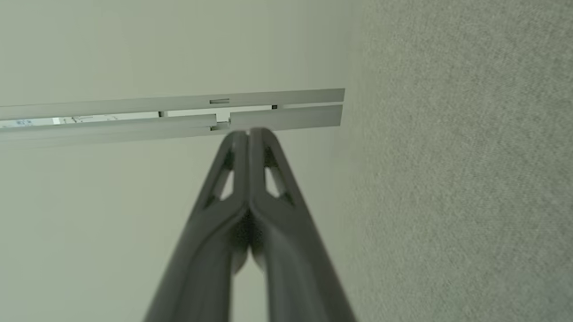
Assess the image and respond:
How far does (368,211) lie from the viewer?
362 millimetres

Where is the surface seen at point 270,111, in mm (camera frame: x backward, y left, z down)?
(-787, 30, -90)

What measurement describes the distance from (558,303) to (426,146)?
0.344 ft

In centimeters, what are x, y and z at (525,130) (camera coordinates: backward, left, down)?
(-18.4, -9.4, -1.3)

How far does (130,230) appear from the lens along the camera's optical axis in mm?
869

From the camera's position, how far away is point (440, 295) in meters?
0.259

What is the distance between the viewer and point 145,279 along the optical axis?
95.1cm

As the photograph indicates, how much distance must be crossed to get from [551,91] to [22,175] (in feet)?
2.724

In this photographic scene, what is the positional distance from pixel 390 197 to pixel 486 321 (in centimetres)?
11.1

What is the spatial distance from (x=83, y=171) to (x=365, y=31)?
0.617 meters

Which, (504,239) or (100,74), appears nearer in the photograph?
(504,239)

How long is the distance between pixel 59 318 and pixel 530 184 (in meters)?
1.061

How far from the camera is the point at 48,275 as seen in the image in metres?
0.899

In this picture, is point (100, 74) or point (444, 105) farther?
point (100, 74)

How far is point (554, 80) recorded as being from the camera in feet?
0.547

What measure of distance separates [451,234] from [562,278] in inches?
2.80

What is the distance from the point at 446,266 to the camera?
9.87 inches

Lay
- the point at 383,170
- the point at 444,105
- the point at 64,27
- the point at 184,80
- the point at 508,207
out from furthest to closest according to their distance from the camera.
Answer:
the point at 184,80 → the point at 64,27 → the point at 383,170 → the point at 444,105 → the point at 508,207

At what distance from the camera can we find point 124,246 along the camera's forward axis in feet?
2.920

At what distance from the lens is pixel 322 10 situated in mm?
688

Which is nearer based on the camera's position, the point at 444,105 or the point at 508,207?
the point at 508,207

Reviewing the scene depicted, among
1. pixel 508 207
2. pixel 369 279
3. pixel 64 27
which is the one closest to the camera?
pixel 508 207

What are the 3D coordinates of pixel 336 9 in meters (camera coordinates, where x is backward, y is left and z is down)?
(-0.692, -0.081, -0.244)
